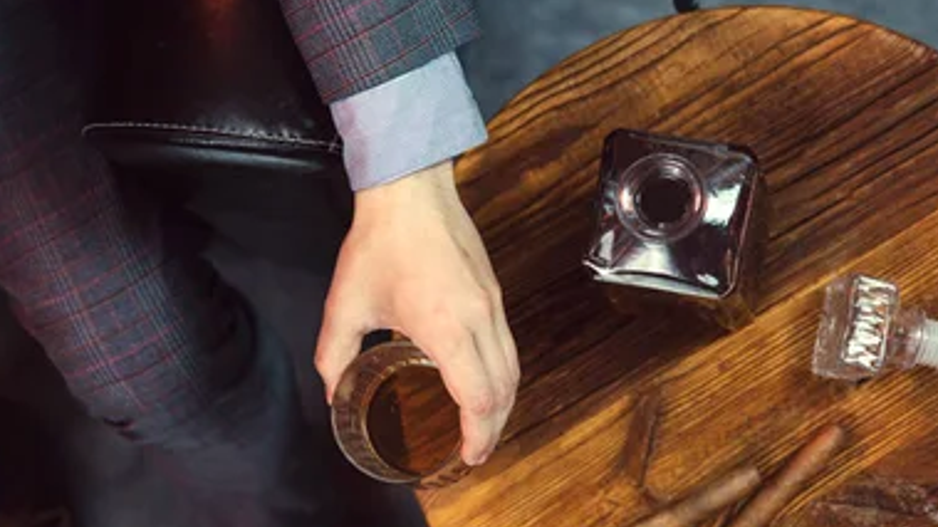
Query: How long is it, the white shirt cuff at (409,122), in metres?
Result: ~0.08 m.
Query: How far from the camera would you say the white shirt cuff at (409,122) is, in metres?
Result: ~1.20 m.
